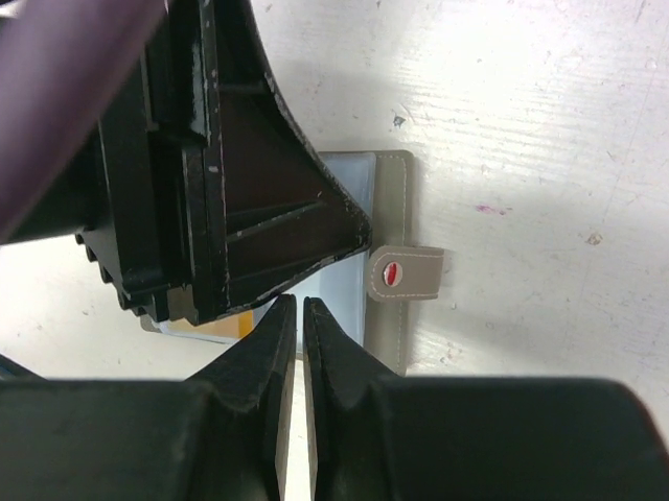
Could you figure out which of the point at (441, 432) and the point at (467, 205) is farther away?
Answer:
The point at (467, 205)
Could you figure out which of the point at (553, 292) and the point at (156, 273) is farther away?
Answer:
The point at (553, 292)
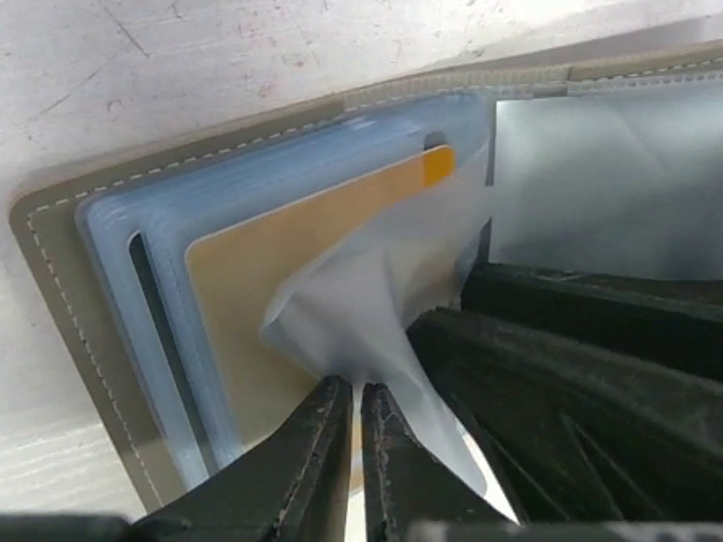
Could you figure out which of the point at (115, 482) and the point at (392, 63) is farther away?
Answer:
The point at (115, 482)
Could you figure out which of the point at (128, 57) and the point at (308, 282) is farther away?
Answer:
The point at (308, 282)
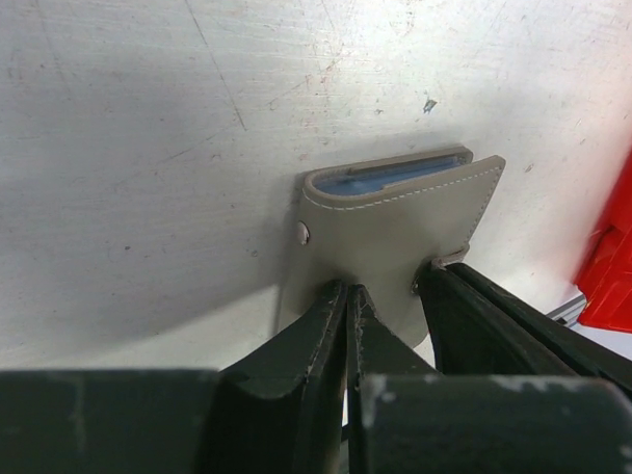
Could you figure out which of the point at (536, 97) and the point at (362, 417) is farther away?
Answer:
The point at (536, 97)
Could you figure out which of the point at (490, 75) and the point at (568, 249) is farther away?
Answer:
The point at (568, 249)
